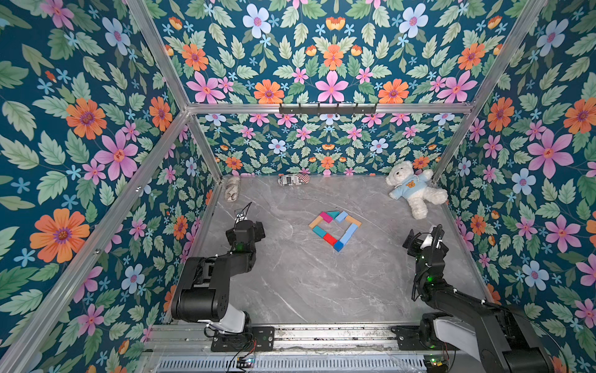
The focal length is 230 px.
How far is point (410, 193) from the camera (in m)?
1.064
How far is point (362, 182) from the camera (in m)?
1.208
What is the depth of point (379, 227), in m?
1.029
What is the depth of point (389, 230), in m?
1.012
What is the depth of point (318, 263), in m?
0.927
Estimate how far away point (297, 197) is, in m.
1.143
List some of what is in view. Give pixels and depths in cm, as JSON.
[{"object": "teal rectangular block", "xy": [318, 229], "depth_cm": 101.7}, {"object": "magenta rectangular block", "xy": [326, 217], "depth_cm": 105.0}, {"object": "white teddy bear blue shirt", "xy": [410, 184], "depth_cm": 107.2}]
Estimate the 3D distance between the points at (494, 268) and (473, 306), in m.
0.508
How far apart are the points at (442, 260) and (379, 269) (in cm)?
29.4
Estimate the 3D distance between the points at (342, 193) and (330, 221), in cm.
18.9
